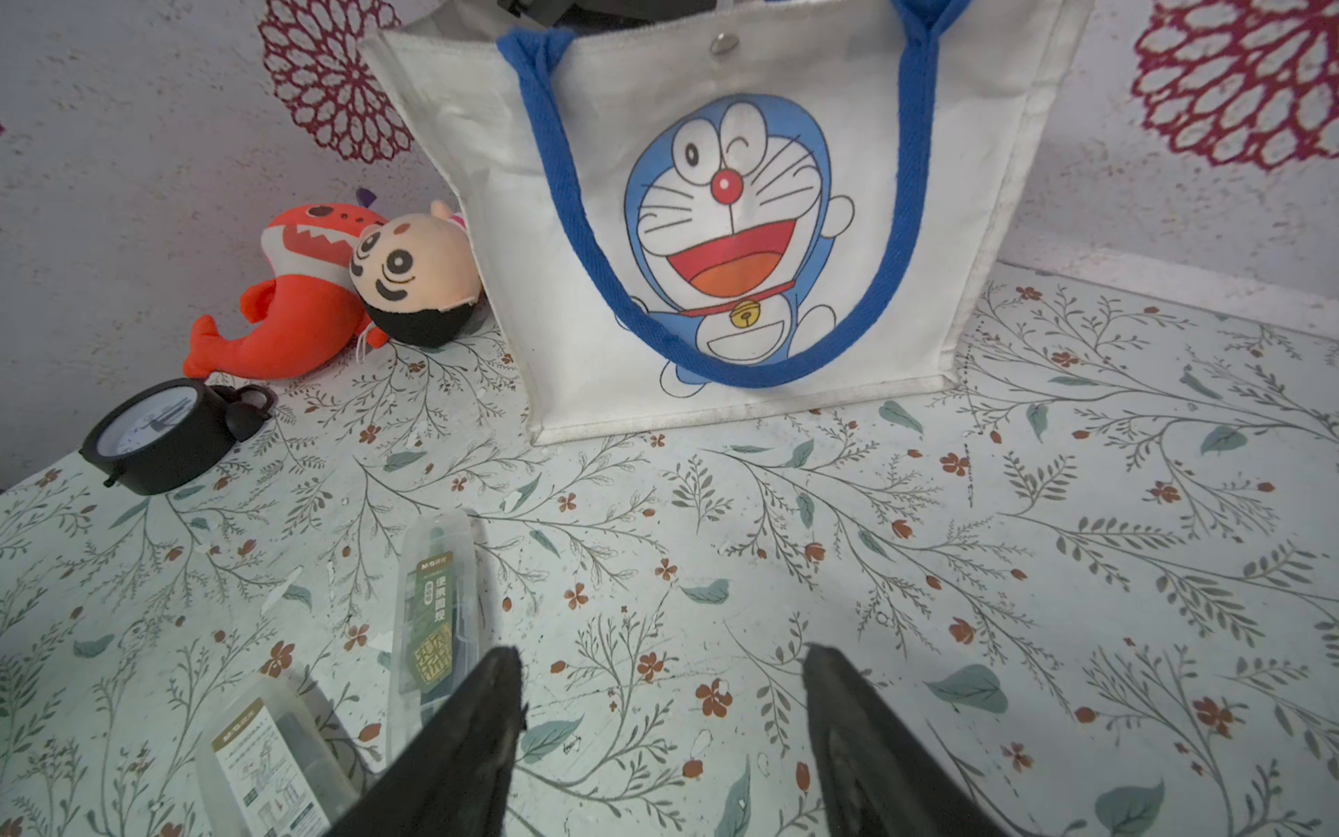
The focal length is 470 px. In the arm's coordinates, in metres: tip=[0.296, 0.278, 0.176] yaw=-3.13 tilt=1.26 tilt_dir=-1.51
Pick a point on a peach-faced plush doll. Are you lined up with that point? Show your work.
Peach-faced plush doll: pixel (415, 274)
Going straight down, the gripper lands at: (722, 809)
Offset right in the image ≈ -0.224 m
Offset up in the image ≈ 0.324 m
Image right, in the arm's axes = (cos(yaw), sin(yaw)) = (cos(-3.13), sin(-3.13)) = (-1.000, -0.012)
Image up, in the arm's axes = (-sin(yaw), cos(yaw)) = (0.012, -1.000)
Move = offset right * image right + offset up * image up = -0.224 * (-1.000, -0.012) + 0.324 * (0.012, -1.000) = (0.228, -0.321) m
Target = tip + move = (0.296, 0.278) + (0.228, -0.321) = (0.524, -0.043) m
Length of the move = sqrt(0.228^2 + (-0.321)^2) = 0.394 m
Lined up (within 0.02 m)? 0.394 >= 0.02, so no
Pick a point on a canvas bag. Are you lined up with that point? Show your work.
Canvas bag: pixel (736, 187)
Going straight down, the gripper lands at: (722, 809)
Offset right in the image ≈ 0.039 m
Offset up in the image ≈ 0.225 m
Image right, in the arm's axes = (cos(yaw), sin(yaw)) = (cos(-3.13), sin(-3.13)) = (-1.000, -0.012)
Image up, in the arm's axes = (-sin(yaw), cos(yaw)) = (0.012, -1.000)
Move = offset right * image right + offset up * image up = 0.039 * (-1.000, -0.012) + 0.225 * (0.012, -1.000) = (-0.036, -0.225) m
Target = tip + move = (0.296, 0.278) + (-0.036, -0.225) = (0.260, 0.053) m
Length of the move = sqrt((-0.036)^2 + (-0.225)^2) = 0.228 m
Lined up (within 0.02 m)? 0.228 >= 0.02, so no
